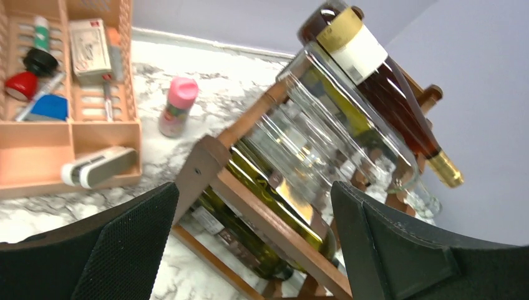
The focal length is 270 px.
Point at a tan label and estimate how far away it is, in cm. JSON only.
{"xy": [340, 31], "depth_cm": 33.2}
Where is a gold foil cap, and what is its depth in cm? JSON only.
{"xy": [446, 171], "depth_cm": 38.9}
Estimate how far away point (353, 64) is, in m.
0.342
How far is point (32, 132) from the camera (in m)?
0.336
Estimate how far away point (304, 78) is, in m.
0.338
